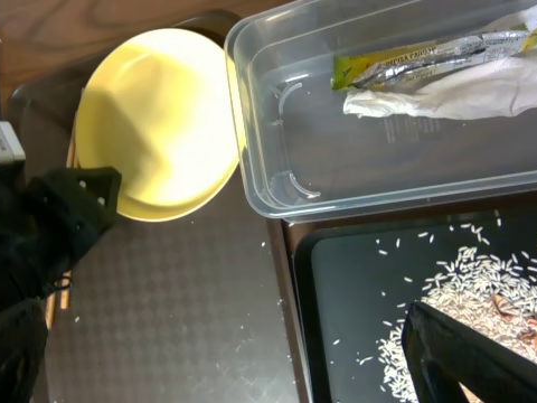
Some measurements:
Are the gripper fingertips closer than 16 inches to the white tissue? (Y/N) Y
